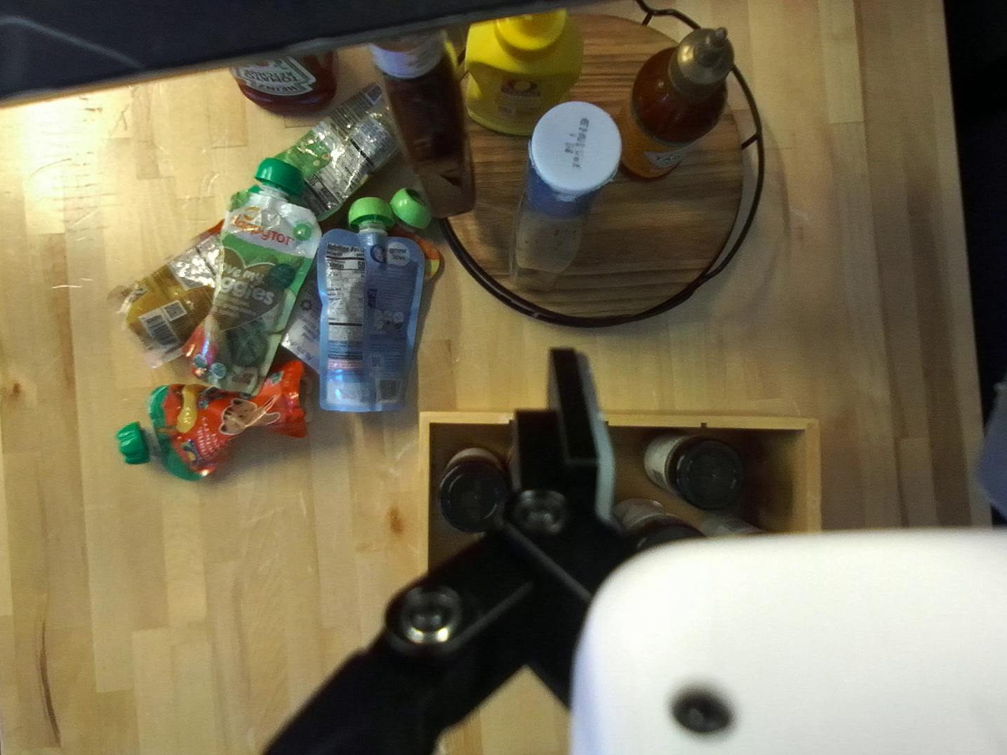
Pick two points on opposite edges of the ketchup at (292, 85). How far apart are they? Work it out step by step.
Real size: about 6.7 cm
Edge pixels: (242, 92), (335, 80)
Size in the image = sqrt((335 - 242)^2 + (92 - 80)^2) = 94 px
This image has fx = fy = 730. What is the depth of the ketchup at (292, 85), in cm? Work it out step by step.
Depth = focal length * real size / size in the image = 730 * 6.7 / 94 = 52.0 cm
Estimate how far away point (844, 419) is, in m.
0.569
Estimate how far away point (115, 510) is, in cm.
54.8
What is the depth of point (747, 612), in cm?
8.1
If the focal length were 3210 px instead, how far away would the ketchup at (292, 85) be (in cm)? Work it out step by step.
Depth = focal length * real size / size in the image = 3210 * 6.7 / 94 = 228.8 cm
